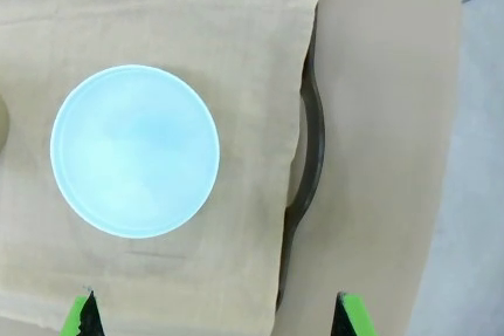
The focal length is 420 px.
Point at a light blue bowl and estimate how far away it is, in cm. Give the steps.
Location: (133, 141)
Endpoints: (135, 66), (135, 238)
Span in the image = 238 − 66 = 172 px
Physical span ≈ 11.2 cm
Distance from the camera = focal length × physical span ÷ span in the image = 420 × 11.2 ÷ 172 = 27.3 cm
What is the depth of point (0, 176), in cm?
34.2
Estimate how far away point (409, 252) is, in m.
0.327
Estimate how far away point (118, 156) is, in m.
0.275
